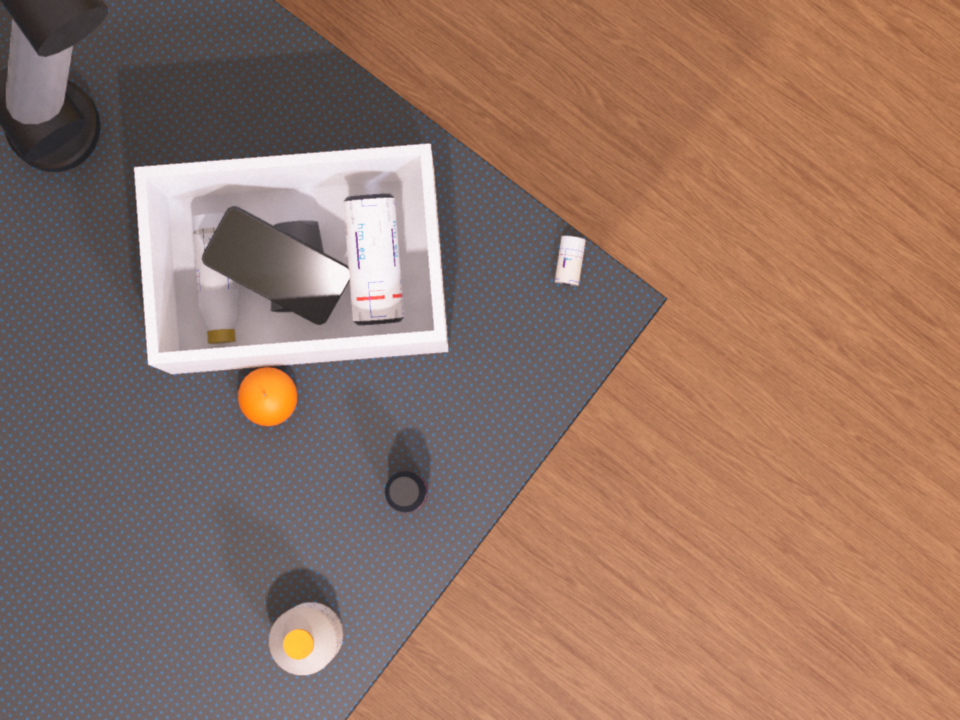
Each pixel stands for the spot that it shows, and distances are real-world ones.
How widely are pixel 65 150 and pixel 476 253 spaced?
0.455 m

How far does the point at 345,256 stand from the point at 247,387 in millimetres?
182

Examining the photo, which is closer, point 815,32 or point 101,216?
point 101,216

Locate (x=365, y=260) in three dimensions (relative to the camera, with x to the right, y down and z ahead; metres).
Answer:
(-0.118, -0.102, 2.302)

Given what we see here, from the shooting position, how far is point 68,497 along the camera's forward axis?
2.411 m

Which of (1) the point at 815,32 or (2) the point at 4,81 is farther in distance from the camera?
(1) the point at 815,32

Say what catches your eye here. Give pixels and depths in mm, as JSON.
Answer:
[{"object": "phone", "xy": [276, 265], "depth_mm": 2332}]

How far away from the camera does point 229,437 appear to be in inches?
95.07

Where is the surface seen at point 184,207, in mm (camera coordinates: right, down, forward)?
(-321, -165, 2428)

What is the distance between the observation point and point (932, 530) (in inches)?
130.40

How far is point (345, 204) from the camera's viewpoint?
7.589 ft

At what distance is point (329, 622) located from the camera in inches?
89.79

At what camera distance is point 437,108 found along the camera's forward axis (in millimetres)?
3352

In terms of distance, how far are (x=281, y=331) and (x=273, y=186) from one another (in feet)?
0.514

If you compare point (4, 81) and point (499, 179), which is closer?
point (4, 81)

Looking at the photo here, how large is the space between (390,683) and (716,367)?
67.2 centimetres

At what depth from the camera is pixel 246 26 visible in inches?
96.19

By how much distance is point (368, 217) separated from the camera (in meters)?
2.299
